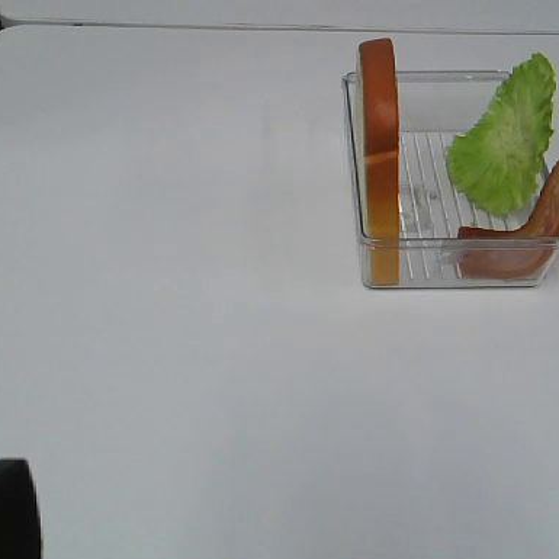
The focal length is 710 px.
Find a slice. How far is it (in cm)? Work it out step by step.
Pixel: (379, 119)
Opposite edges: (378, 39), (381, 283)
Size in the image = √((381 − 378)² + (283 − 39)²) = 244 px
Real size ≈ 15.1 cm
Depth = focal length × real size ÷ size in the image = 710 × 15.1 ÷ 244 = 43.9 cm
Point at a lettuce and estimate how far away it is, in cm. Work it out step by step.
Pixel: (495, 160)
Opposite edges: (469, 196), (553, 97)
Size in the image = √((553 − 469)² + (196 − 97)²) = 130 px
Real size ≈ 9.1 cm
Depth = focal length × real size ÷ size in the image = 710 × 9.1 ÷ 130 = 49.7 cm
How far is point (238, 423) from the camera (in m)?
0.411
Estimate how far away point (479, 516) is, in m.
0.379
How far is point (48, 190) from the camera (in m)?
0.533
